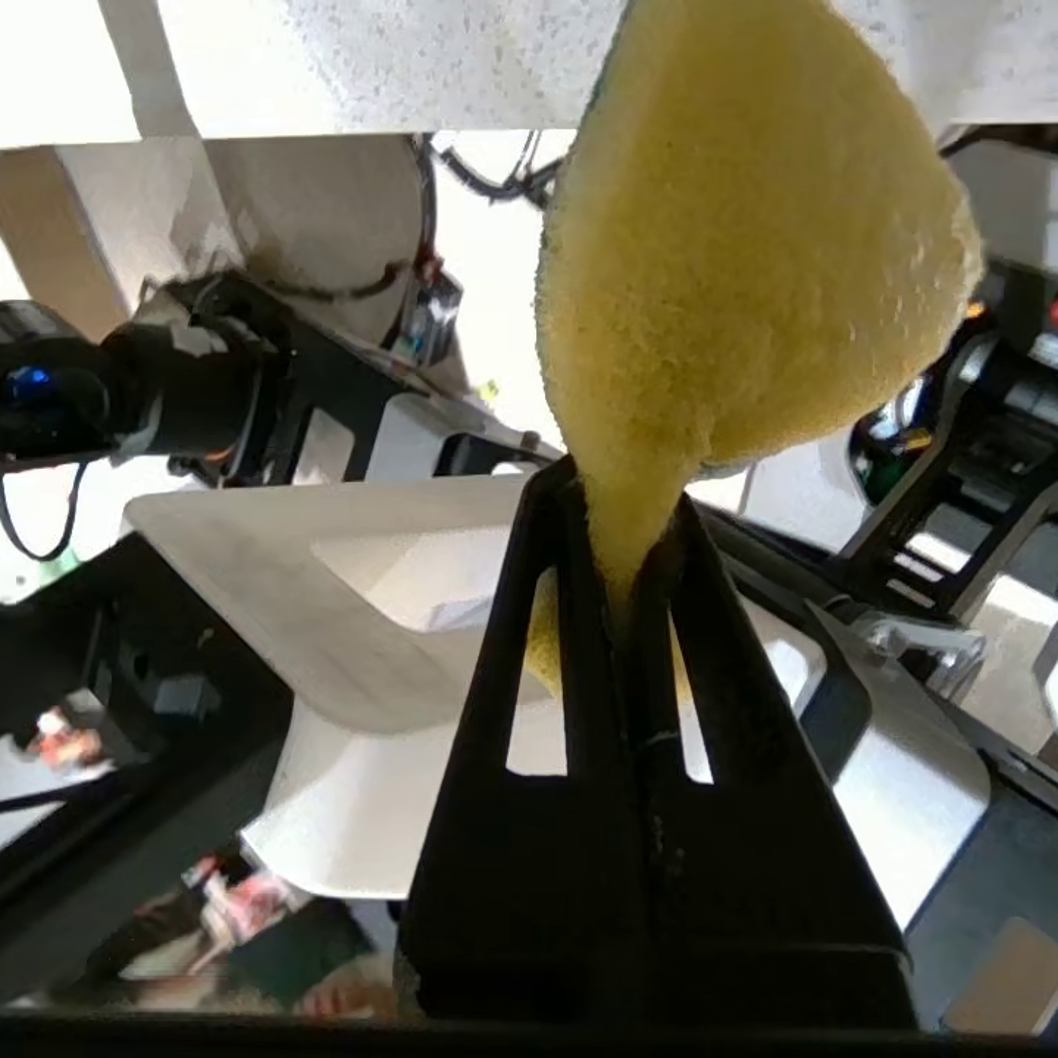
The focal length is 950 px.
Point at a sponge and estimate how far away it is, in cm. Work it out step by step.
Position in the image: (761, 244)
Edges: (546, 386), (895, 82)
Size in the image = sqrt((895 - 546)^2 + (386 - 82)^2) = 463 px
Real size ≈ 5.3 cm
Depth = focal length * real size / size in the image = 950 * 5.3 / 463 = 10.9 cm
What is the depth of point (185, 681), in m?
0.261
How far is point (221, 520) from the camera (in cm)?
32.4
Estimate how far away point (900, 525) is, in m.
0.921
